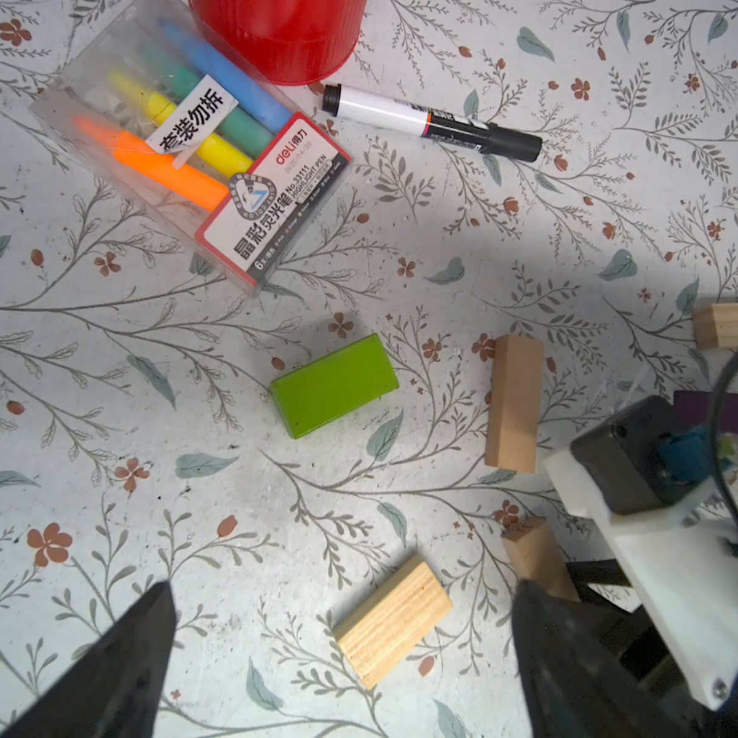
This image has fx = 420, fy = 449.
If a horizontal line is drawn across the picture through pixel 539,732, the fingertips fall above it.
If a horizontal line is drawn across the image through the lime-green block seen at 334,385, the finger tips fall below it.
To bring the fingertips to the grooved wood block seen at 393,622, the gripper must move 1 inch to the right, 5 inches down and 3 inches forward.
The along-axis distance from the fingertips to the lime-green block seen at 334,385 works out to 5 inches.
